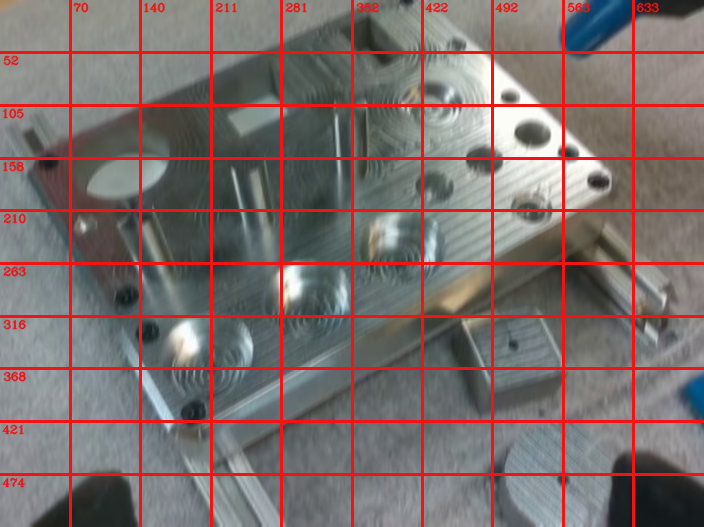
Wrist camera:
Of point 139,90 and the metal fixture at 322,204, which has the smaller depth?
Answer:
That's the metal fixture at 322,204.
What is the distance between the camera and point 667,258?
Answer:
That's 44.7 centimeters.
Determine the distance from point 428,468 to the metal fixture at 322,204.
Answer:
Around 13.7 centimeters, point to point.
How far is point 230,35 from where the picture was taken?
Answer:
Depth: 54.9 centimeters.
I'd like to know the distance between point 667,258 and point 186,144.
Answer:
Just about 26.5 centimeters.
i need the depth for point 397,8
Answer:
Depth: 47.4 centimeters.
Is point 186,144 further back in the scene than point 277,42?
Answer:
No.
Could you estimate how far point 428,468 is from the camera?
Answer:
Roughly 38.5 centimeters from the viewpoint.
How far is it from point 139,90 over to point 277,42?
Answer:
Looks like 9.6 centimeters.
